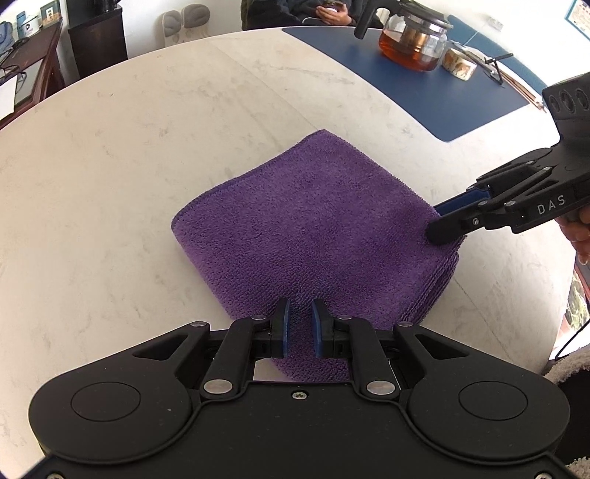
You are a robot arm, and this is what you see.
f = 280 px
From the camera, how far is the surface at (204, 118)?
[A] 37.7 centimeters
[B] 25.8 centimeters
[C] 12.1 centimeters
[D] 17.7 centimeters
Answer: [B] 25.8 centimeters
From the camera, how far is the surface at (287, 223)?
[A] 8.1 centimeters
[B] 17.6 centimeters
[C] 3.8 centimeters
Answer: [B] 17.6 centimeters
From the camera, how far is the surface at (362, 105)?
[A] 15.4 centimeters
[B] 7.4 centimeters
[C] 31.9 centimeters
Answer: [C] 31.9 centimeters
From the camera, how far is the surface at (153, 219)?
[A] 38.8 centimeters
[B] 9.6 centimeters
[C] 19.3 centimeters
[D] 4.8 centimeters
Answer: [C] 19.3 centimeters
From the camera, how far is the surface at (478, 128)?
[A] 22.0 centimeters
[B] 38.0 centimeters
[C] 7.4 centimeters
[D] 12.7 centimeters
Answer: [B] 38.0 centimeters
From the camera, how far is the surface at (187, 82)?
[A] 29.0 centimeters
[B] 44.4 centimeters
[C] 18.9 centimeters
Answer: [A] 29.0 centimeters
